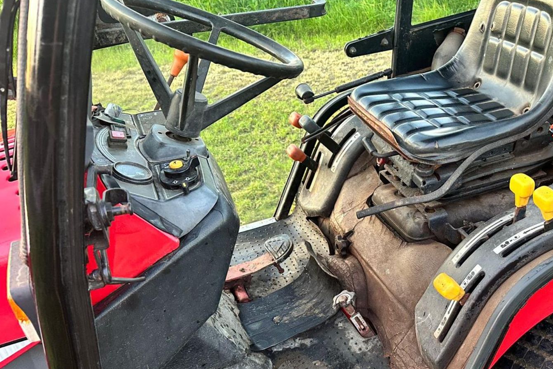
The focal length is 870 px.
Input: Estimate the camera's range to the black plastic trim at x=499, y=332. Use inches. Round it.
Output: 67
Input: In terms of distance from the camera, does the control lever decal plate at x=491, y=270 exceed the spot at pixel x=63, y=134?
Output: yes
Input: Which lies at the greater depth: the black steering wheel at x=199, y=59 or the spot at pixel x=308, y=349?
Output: spot at pixel x=308, y=349
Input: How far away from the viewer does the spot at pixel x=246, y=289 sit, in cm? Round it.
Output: 227
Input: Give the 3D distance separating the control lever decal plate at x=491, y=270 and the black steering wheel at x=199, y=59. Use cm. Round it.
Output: 72
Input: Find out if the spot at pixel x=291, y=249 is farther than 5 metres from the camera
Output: no
